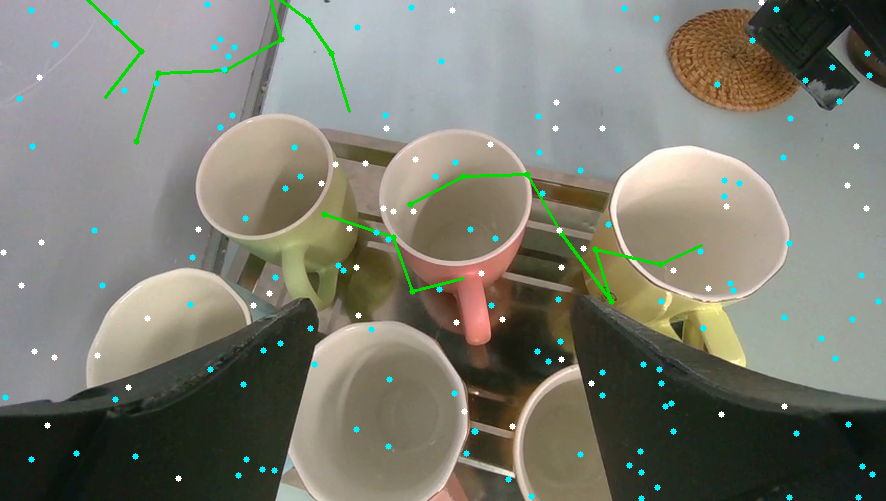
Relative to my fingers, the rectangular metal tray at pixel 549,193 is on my right.
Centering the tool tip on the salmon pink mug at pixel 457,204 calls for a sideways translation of 0.009 m to the right.
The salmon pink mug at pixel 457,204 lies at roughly 0.311 m from the camera.
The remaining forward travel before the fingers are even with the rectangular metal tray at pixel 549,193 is 0.177 m.
